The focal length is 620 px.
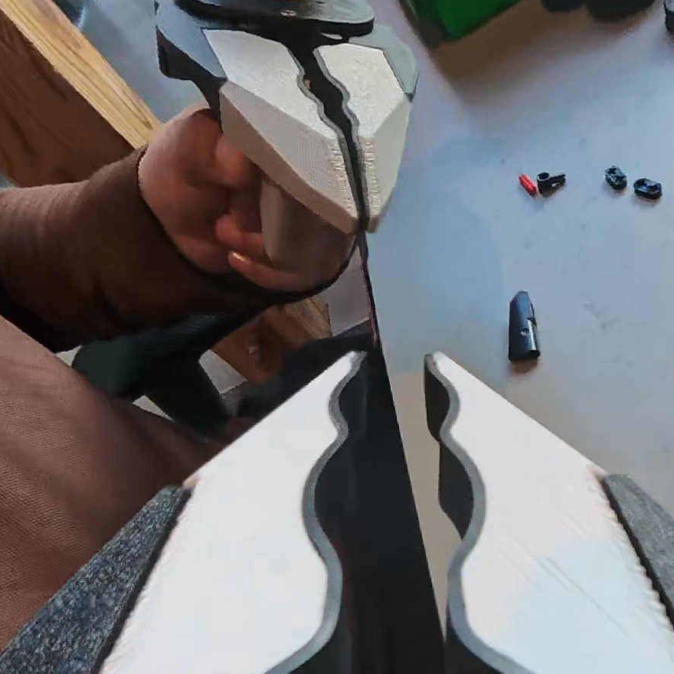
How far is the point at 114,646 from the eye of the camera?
0.07 m

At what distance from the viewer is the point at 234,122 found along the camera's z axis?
0.20 meters

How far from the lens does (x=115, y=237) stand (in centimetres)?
38.0

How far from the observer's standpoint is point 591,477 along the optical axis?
9.1 cm

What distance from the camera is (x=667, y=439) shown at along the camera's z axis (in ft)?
0.76

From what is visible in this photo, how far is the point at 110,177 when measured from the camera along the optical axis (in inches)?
14.81
